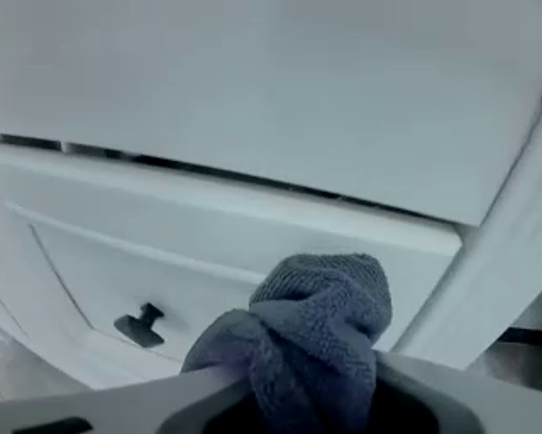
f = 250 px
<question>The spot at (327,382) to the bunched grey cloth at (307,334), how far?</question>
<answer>It's about 17 mm.</answer>
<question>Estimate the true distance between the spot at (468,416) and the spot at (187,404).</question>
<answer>Straight line: 77 mm.</answer>
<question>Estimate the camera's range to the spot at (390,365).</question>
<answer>The camera is 74 mm from the spot at (390,365).</answer>
